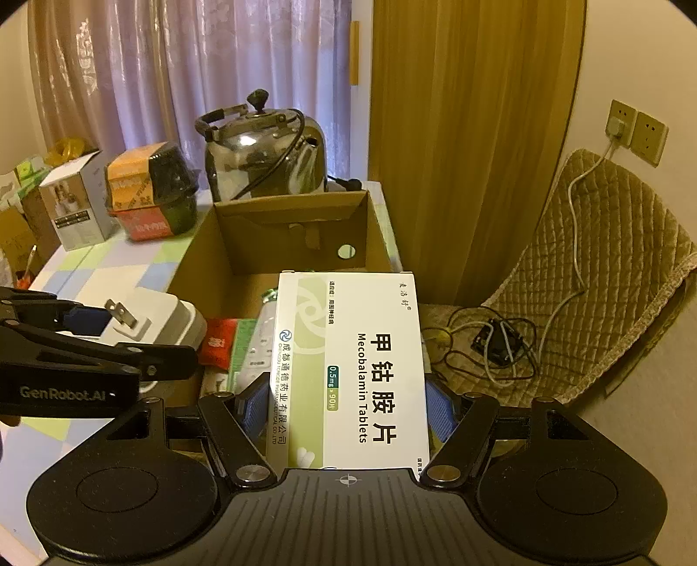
> What distance separates point (130, 84) from the camera? I need it in centimetres.
103.2 cm
> Is point (482, 249) set back farther from the camera than point (259, 164)?
yes
> Please verify whether the lens is less than 51 cm from point (481, 224).
no
> Which one is more in the foreground, point (524, 380) or point (174, 250)?
point (174, 250)
> is point (598, 288) further away than 20 cm from cam
yes
> What's the spatial distance between point (481, 224) and point (174, 250)? I need it in centimetres.
73.9 cm
> Tell me the distance between point (482, 249) and point (598, 288). I need it in centimetres.
40.4 cm
